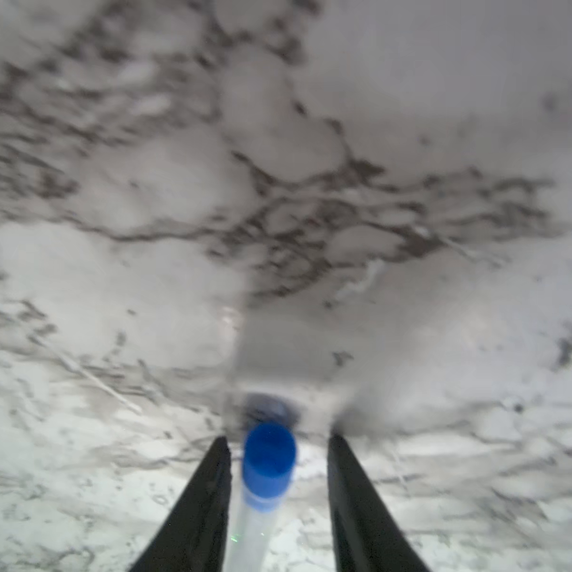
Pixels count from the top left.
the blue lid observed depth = 9 cm.
